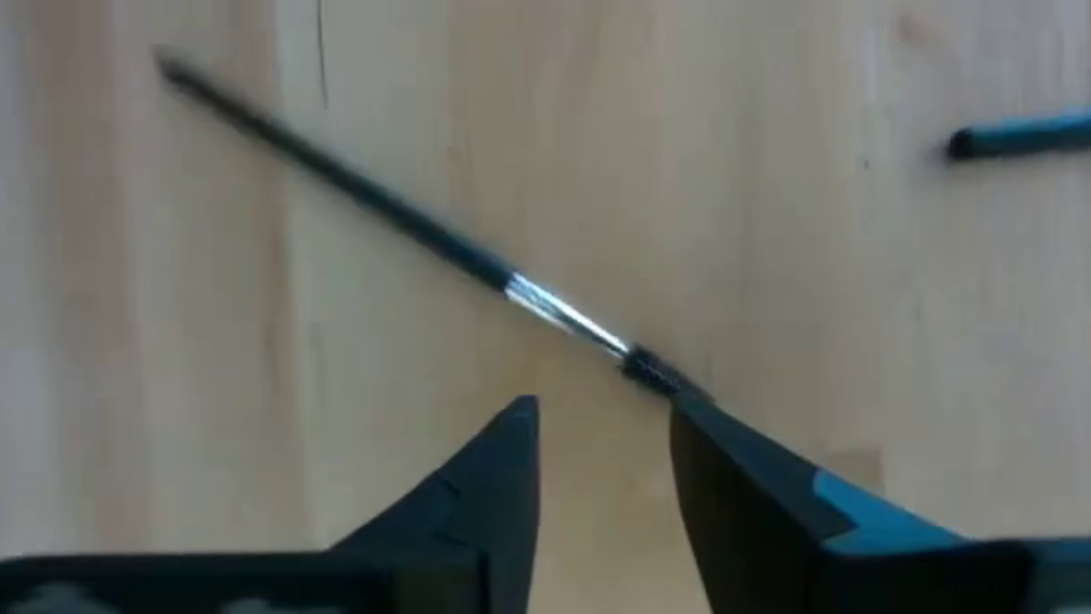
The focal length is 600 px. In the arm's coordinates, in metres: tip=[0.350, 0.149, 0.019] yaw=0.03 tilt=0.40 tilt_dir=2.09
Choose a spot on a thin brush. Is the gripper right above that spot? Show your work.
Thin brush: at (646, 368)
Going straight down, the gripper lands at: (627, 405)
Gap right in the picture ≈ 0.004 m
Gap up in the picture ≈ 0.009 m
Picture right, in the arm's axes = (cos(yaw), sin(yaw)) = (cos(0.03), sin(0.03)) = (1.000, 0.030)
Picture up, in the arm's axes = (-sin(yaw), cos(yaw)) = (-0.030, 1.000)
Move = gap right × picture right + gap up × picture up = 0.004 × (1.000, 0.030) + 0.009 × (-0.030, 1.000) = (0.004, 0.009) m
Target = tip + move = (0.350, 0.149) + (0.004, 0.009) = (0.354, 0.158) m
Distance to move = √(0.004² + 0.009²) = 0.010 m
Lined up (within 0.02 m)? 0.010 < 0.02, so yes
